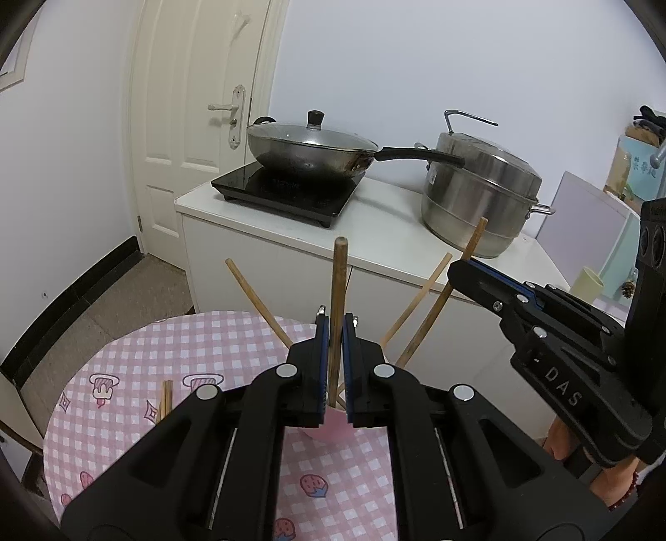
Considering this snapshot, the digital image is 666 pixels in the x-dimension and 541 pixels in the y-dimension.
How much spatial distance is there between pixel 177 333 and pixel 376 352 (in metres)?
0.326

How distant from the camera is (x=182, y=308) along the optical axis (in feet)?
3.761

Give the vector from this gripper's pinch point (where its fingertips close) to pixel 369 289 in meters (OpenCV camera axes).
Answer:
(0.062, 0.022, 0.320)

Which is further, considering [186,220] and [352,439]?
[186,220]

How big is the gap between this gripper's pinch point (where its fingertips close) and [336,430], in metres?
0.151

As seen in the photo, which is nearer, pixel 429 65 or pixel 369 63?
pixel 429 65

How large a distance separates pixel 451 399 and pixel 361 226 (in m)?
0.470

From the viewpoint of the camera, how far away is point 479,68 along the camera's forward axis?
0.535 metres

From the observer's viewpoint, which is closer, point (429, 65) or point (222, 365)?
point (222, 365)

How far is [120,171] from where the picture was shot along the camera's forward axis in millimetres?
1057

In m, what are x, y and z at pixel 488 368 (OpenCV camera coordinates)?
(0.360, 0.262, 0.484)

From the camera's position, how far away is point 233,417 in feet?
0.206

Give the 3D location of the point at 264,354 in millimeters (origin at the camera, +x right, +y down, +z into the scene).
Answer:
(-92, 129, 315)

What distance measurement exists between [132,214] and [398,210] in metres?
1.568

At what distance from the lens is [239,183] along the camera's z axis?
1.616 feet

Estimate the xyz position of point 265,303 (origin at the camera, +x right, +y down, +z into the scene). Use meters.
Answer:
(-0.149, 0.101, 0.535)

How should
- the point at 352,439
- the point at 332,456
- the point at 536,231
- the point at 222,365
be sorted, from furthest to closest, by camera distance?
the point at 536,231
the point at 222,365
the point at 352,439
the point at 332,456

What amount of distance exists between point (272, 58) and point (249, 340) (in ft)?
2.858

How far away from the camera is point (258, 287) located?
515 mm

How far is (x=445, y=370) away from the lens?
513mm

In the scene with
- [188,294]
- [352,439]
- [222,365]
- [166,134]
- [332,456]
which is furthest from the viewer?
[188,294]

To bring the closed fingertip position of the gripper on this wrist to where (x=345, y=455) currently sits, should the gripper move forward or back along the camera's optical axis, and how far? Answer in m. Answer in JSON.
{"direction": "forward", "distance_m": 0.089}

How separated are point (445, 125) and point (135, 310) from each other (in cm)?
159.7

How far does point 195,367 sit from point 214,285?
31.1 centimetres

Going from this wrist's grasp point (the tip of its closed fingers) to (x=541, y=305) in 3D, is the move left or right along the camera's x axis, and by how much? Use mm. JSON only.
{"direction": "right", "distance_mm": 117}

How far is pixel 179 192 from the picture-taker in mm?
1076

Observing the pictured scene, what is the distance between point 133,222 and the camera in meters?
1.269
